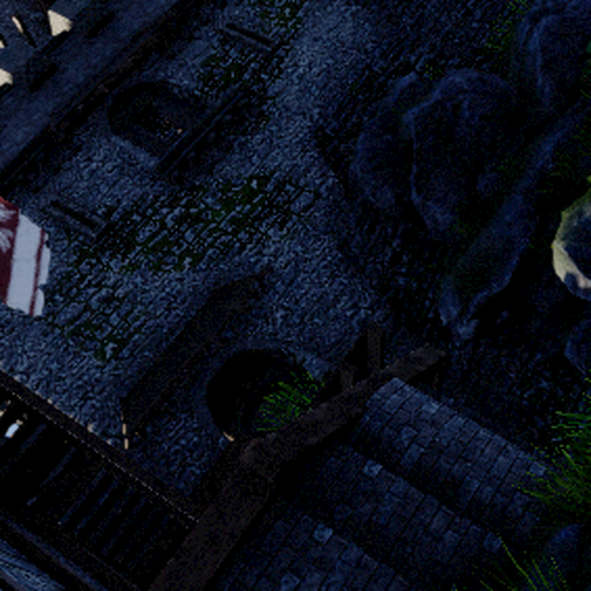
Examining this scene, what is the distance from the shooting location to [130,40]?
26123 mm

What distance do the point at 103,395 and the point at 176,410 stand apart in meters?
2.19

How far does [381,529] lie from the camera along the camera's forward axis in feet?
22.2

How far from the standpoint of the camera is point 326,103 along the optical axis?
24.0 m

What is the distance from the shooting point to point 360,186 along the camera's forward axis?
19707 millimetres

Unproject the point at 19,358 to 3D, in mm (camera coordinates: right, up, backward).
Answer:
(-7942, -1989, -20163)

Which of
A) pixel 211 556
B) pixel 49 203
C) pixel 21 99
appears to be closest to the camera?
pixel 211 556

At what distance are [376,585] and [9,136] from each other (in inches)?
875

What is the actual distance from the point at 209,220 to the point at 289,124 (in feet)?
14.8

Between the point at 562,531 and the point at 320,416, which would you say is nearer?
the point at 562,531

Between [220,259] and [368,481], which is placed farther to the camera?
[220,259]

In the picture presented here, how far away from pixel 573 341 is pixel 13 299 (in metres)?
9.86

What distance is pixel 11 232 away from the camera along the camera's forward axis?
8.74 m

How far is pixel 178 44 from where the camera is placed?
1038 inches

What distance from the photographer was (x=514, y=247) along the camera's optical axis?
13906mm

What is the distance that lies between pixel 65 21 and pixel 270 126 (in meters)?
8.72

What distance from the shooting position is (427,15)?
25.1 meters

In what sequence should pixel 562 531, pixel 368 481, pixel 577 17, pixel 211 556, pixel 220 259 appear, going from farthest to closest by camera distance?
1. pixel 220 259
2. pixel 577 17
3. pixel 368 481
4. pixel 211 556
5. pixel 562 531

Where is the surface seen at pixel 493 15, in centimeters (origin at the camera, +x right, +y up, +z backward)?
(691, 934, -2419)

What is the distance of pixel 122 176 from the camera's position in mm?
23383

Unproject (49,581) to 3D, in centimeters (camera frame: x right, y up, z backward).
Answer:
(-311, -366, -830)

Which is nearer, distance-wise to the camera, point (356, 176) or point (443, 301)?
point (443, 301)

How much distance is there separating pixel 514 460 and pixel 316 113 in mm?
18120
